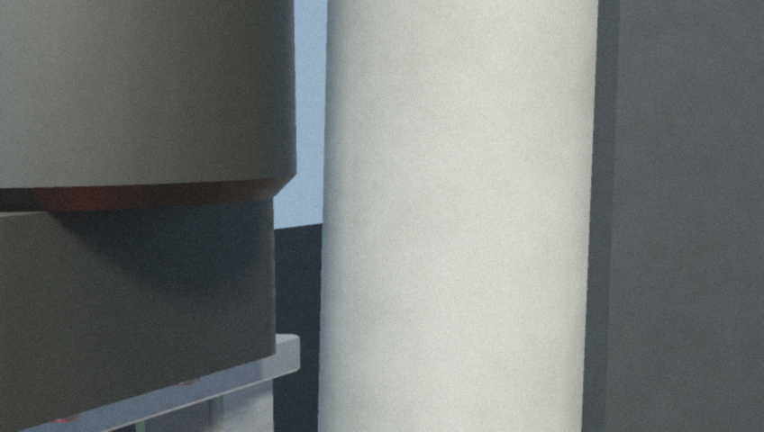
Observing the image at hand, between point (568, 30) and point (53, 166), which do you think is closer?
point (53, 166)

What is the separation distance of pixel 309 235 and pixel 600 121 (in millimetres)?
3769

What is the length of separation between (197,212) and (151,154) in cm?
3.7

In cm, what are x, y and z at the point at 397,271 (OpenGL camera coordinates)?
(0.4, -1.5, -55.4)

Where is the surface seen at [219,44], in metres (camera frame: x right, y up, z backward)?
(-0.020, 0.021, -0.248)

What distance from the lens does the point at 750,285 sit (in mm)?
2252

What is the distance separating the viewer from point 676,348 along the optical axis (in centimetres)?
219.8

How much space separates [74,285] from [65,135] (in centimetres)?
2.0

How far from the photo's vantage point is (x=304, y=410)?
409.0 cm

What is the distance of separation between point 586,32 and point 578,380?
0.100 m

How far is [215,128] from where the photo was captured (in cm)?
24.7

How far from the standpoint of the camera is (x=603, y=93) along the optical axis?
210.2 centimetres

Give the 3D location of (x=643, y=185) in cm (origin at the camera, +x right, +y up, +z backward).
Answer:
(27.7, 3.2, -213.0)

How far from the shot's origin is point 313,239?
5787 millimetres

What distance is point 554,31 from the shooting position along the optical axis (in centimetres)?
55.1

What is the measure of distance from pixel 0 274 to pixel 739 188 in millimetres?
2033

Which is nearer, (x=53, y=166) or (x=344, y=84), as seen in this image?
(x=53, y=166)

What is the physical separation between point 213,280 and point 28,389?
51 mm

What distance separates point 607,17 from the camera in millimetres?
2085

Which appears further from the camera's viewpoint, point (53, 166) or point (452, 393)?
point (452, 393)

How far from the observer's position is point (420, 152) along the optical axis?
0.548m
